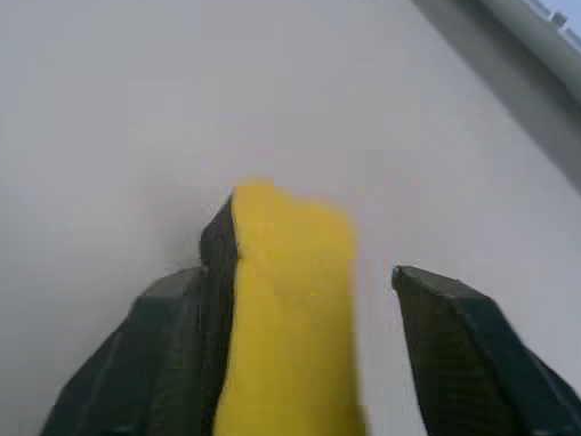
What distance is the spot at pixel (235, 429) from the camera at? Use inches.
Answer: 3 in.
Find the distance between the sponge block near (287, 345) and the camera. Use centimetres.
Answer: Its depth is about 9 cm.
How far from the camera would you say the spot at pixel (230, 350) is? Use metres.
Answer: Somewhere near 0.08 m.
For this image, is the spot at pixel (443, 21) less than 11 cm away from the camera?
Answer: nope
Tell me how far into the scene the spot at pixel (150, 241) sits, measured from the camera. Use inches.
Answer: Depth: 5 in.
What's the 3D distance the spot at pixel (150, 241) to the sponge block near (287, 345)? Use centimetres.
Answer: I get 6 cm.
